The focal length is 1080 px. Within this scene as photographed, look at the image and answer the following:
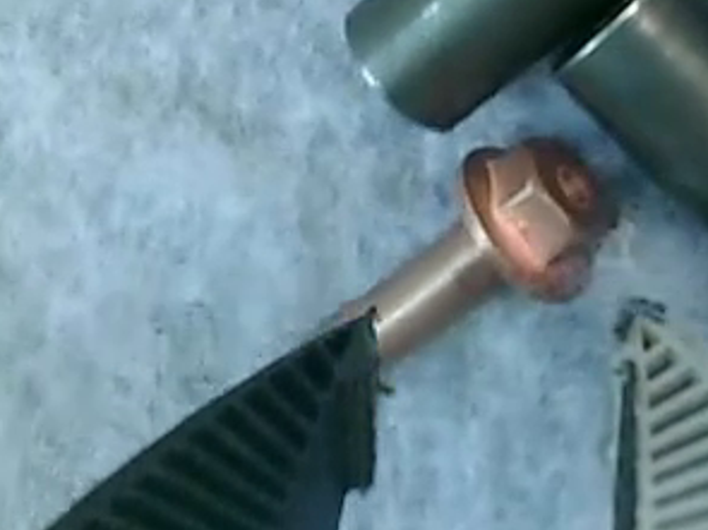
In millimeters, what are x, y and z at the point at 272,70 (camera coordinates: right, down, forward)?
(-10, -25, 136)

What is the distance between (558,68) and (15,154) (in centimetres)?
8.6

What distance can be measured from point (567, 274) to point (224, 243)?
0.053 metres

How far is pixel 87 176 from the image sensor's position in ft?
0.508

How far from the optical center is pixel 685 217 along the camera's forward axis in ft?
0.407

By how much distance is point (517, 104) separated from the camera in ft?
0.412

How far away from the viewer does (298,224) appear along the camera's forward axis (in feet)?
0.475

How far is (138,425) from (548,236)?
0.083 m

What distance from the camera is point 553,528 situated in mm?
152

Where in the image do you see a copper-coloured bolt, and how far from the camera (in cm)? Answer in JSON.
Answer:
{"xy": [531, 219], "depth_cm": 11.6}

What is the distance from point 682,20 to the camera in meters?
0.104

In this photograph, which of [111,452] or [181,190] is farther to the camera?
[111,452]

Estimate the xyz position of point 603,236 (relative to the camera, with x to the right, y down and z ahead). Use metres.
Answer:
(0.029, -0.003, 0.125)

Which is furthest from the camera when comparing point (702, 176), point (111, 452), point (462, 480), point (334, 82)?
point (111, 452)

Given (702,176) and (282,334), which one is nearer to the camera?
(702,176)

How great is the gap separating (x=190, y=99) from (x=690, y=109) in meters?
0.067

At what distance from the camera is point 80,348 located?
0.559 feet

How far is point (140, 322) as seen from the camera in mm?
163
